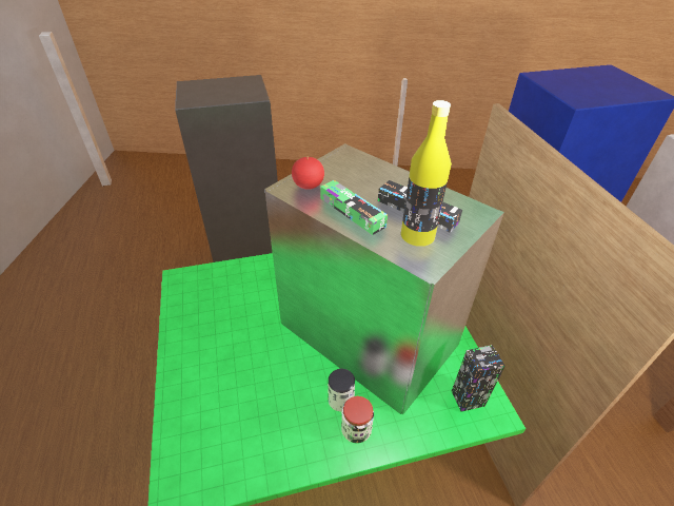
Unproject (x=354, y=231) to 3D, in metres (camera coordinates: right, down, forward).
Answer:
(0.039, -0.048, 0.970)

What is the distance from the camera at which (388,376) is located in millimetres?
1152

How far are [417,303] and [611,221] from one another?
588 mm

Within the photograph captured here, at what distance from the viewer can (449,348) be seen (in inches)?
50.67

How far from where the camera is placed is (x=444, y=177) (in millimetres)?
828

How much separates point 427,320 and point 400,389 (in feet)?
0.978

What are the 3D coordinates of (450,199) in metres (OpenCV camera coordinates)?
(0.279, -0.131, 1.063)

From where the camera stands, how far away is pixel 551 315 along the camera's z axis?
1383mm

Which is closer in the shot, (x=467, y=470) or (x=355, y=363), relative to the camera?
(x=355, y=363)

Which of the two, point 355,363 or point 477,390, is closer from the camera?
point 477,390

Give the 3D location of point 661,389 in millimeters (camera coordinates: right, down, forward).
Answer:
(1657, 696, 2202)

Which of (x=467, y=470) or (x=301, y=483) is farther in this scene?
(x=467, y=470)

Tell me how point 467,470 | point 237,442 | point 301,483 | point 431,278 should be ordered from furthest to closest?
1. point 467,470
2. point 237,442
3. point 301,483
4. point 431,278

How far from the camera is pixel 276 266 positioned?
125.2cm

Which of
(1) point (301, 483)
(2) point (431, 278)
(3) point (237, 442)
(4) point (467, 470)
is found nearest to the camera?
(2) point (431, 278)

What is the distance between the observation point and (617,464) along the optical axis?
75.87 inches

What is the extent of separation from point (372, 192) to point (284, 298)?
0.455 meters

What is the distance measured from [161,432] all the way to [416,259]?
2.749 feet

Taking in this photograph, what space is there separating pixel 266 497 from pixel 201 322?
60.3cm

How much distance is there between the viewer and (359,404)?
111.8 cm

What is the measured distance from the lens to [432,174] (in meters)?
0.812

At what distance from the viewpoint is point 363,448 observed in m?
1.143

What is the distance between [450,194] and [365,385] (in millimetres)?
597
